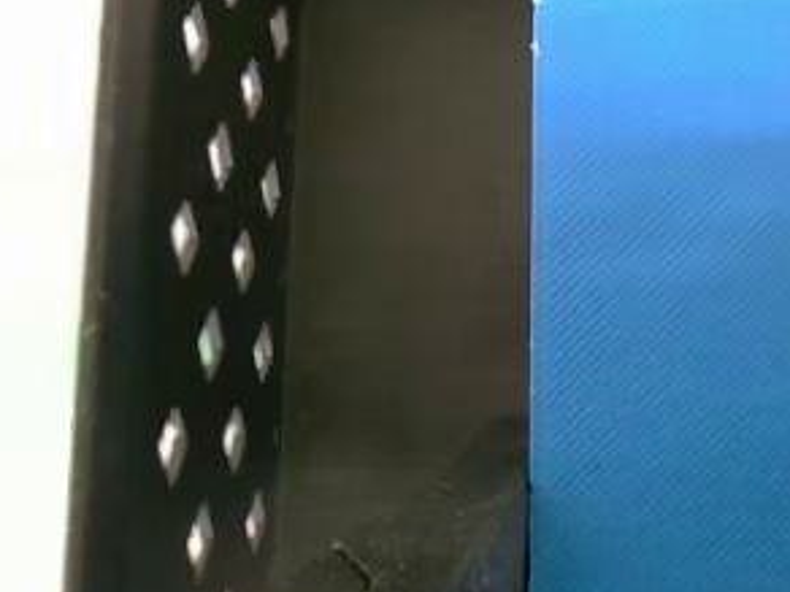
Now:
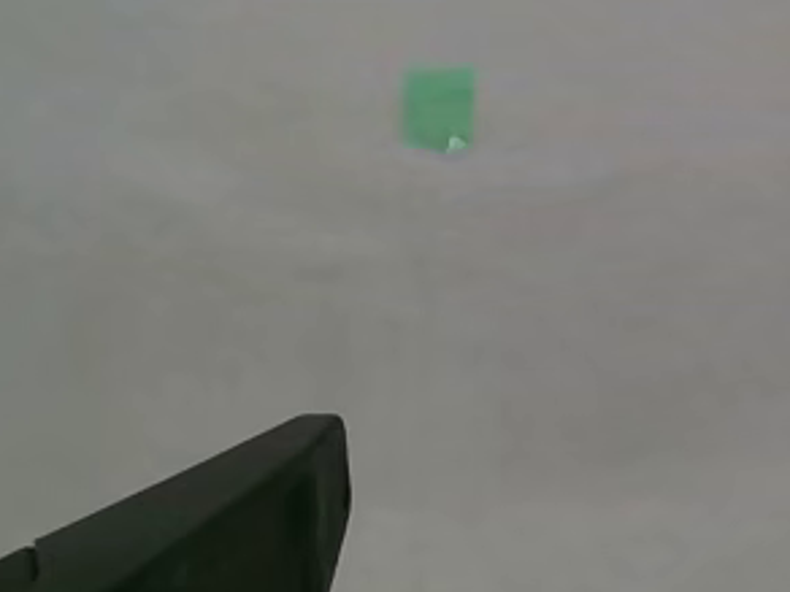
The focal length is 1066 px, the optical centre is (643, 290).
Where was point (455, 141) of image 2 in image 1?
out of view
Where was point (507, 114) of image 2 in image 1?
out of view
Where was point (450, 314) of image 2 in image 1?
out of view
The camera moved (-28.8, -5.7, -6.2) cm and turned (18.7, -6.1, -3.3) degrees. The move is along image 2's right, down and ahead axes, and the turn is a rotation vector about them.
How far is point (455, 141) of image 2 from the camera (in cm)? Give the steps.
In image 1: out of view, so can't triangulate
Depth by eye ≈ 28.6 cm
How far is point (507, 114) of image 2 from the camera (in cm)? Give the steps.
In image 1: out of view, so can't triangulate
Depth by eye ≈ 29.0 cm
